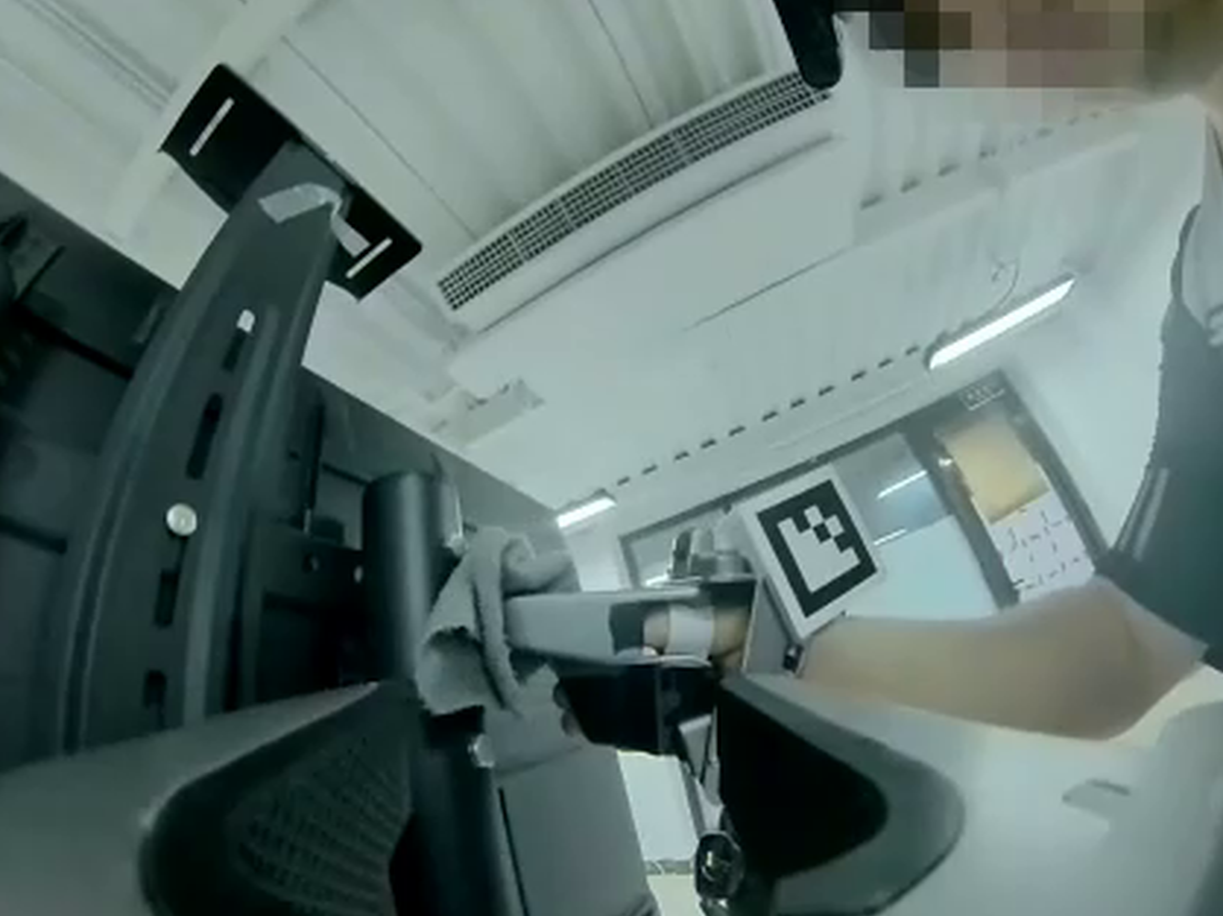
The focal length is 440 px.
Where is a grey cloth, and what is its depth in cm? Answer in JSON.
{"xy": [469, 668], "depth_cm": 17.0}
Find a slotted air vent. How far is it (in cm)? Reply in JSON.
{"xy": [782, 98], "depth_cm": 98.2}
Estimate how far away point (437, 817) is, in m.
0.14
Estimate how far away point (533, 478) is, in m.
3.35
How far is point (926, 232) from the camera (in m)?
1.58
